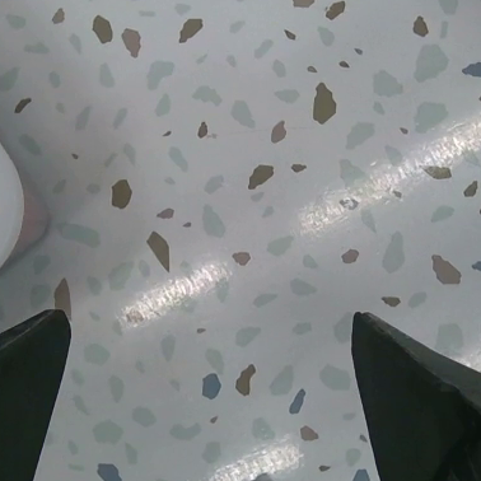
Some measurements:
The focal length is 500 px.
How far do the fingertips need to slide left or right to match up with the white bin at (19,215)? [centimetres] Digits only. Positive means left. +8.9
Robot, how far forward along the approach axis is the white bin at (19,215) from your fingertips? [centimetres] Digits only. 7.7
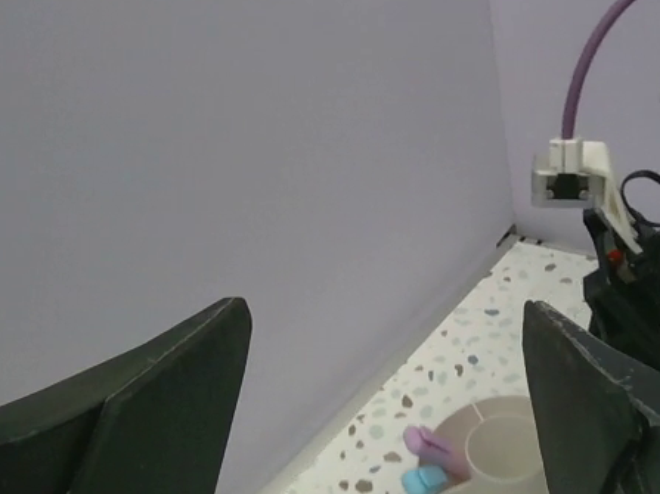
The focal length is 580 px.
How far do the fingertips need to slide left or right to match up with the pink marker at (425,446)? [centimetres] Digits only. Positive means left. -1.6
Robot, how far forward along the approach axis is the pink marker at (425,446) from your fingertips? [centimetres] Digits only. 8.2
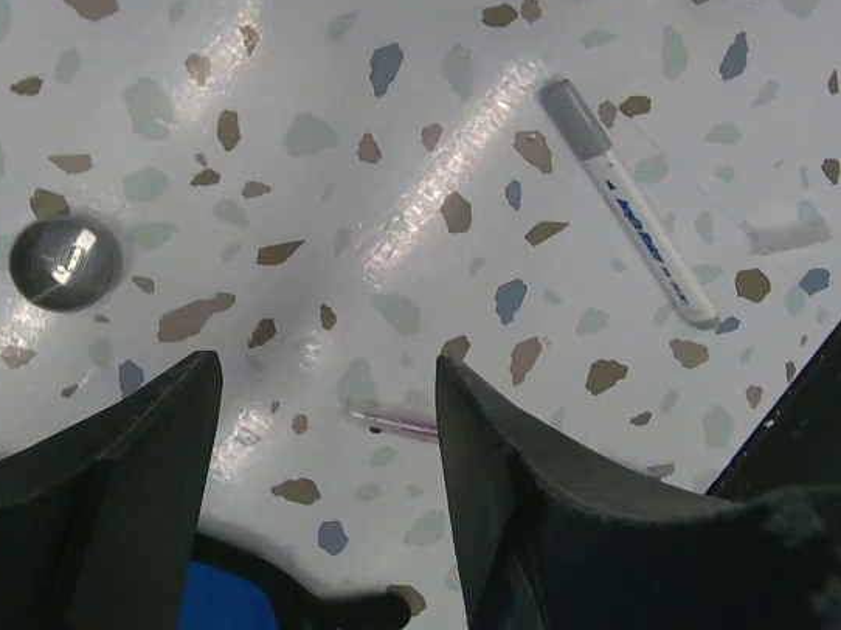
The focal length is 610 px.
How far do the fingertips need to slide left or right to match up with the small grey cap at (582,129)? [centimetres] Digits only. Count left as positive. -9.5
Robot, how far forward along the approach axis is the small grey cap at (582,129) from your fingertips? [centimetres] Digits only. 11.1
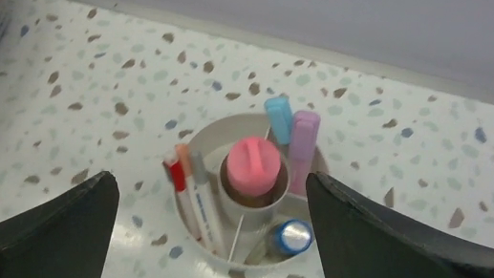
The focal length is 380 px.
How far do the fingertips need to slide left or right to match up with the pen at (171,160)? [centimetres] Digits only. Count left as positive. +3.6
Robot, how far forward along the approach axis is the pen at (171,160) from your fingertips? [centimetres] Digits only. 11.4
